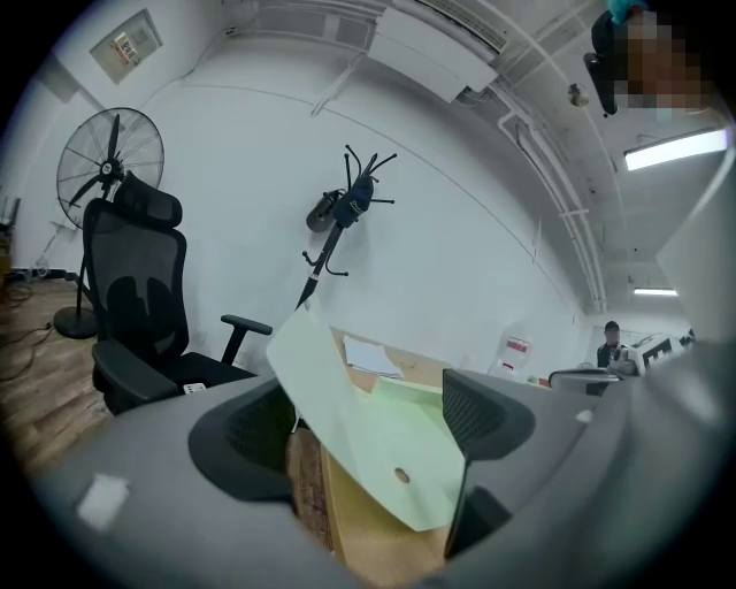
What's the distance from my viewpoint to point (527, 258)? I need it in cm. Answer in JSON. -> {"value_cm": 154.3}
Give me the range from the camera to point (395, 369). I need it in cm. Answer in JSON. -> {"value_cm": 62.2}
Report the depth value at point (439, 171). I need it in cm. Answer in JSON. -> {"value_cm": 114.6}
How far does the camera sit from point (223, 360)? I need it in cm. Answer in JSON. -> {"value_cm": 62.9}
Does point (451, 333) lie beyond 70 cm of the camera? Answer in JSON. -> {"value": true}
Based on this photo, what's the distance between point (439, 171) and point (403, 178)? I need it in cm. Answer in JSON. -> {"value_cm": 36.7}
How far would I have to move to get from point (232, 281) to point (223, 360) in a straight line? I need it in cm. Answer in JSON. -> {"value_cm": 41.8}
